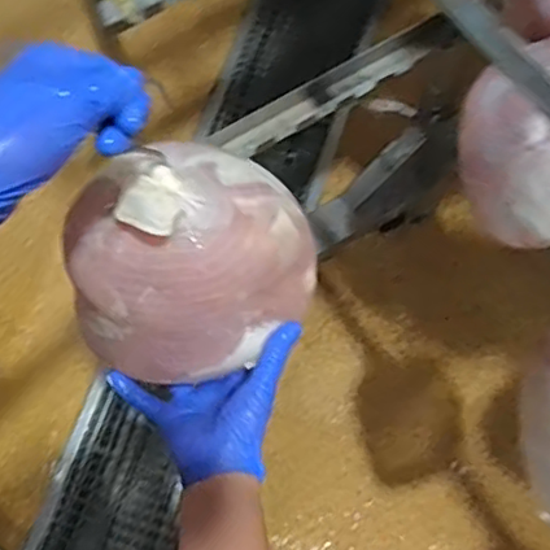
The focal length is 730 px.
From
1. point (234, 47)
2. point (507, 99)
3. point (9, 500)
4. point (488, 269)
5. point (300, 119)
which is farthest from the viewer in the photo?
point (234, 47)

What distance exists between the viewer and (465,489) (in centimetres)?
129.0

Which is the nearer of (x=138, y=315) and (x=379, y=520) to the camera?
(x=138, y=315)

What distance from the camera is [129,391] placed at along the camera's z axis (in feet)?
1.963

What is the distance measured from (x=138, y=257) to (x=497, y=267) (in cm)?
103.5

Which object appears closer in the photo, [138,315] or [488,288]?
[138,315]

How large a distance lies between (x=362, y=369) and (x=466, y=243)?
0.309m

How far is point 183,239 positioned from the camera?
0.484m

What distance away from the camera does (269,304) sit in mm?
536

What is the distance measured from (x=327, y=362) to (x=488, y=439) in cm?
30.6

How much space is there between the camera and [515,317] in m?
1.368

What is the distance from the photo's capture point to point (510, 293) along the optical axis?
4.522 ft

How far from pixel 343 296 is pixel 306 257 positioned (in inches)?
34.87

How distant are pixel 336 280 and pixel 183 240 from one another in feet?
3.241

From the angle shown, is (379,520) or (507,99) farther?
(379,520)

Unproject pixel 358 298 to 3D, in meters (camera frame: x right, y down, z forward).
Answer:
(0.157, 0.046, 1.418)

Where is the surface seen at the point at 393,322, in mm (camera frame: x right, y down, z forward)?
(219, 88, 1393)

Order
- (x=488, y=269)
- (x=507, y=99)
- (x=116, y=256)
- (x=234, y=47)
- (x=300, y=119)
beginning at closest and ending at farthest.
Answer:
(x=116, y=256) < (x=507, y=99) < (x=300, y=119) < (x=488, y=269) < (x=234, y=47)

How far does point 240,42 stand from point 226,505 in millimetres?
1295

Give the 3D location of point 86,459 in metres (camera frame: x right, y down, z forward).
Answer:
(-0.350, 0.342, 1.326)

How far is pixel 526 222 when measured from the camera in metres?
0.769

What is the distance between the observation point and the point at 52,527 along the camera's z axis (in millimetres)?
1281

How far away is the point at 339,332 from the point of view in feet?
4.520
